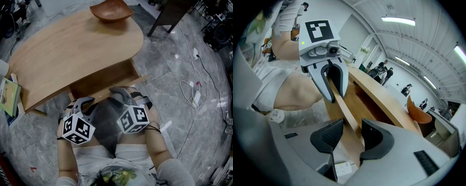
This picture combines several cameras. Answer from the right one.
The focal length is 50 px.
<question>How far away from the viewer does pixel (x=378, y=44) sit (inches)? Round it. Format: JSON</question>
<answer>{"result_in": 110}</answer>
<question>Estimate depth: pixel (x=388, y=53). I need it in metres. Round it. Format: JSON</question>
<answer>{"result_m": 3.40}</answer>
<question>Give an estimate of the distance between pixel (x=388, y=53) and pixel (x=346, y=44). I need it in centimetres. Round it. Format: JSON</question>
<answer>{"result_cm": 361}</answer>
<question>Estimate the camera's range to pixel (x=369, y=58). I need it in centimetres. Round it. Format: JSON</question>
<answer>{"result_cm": 337}</answer>
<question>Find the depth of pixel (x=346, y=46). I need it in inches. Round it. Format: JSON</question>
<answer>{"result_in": 86}</answer>
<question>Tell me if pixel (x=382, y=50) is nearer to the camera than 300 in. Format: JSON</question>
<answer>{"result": true}</answer>
